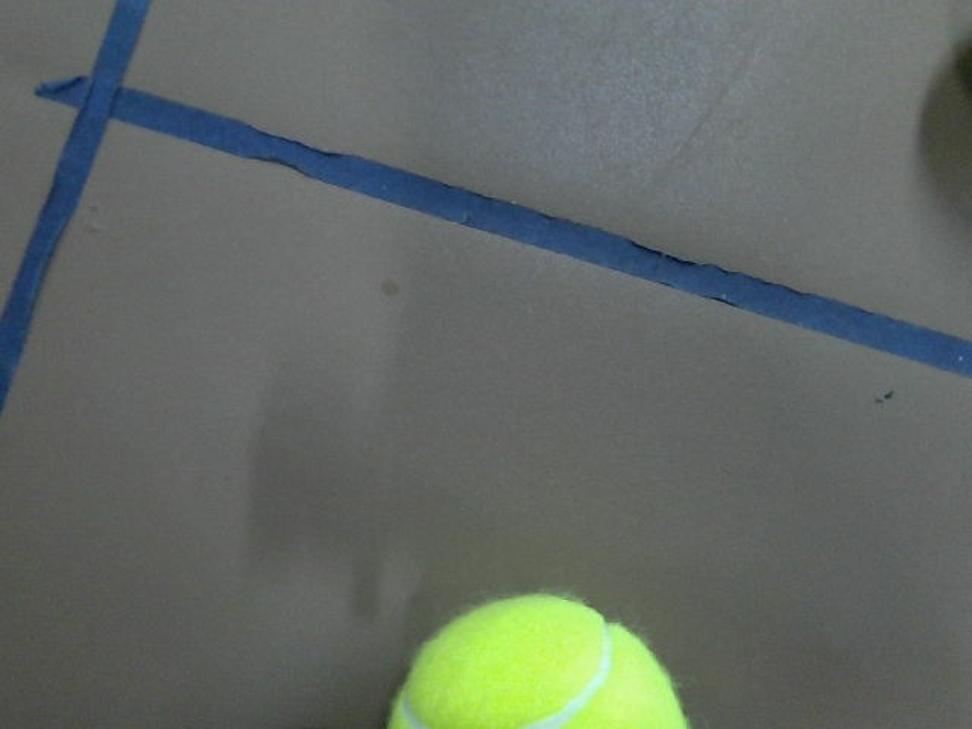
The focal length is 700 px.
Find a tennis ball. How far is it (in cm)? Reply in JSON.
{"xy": [532, 661], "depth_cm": 14.7}
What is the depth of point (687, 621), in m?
0.20
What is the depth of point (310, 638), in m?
0.20
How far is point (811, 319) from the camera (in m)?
0.20
